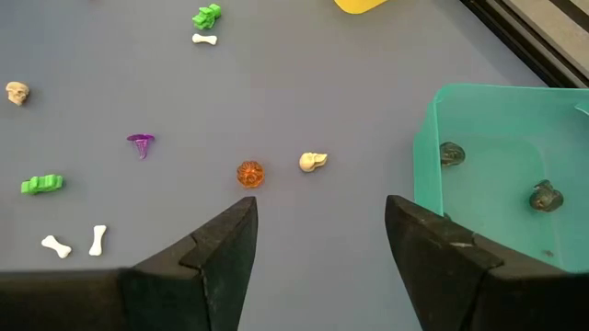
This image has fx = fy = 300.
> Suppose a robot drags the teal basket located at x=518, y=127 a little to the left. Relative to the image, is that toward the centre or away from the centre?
Toward the centre.
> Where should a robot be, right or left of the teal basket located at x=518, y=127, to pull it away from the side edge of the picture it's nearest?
Left.
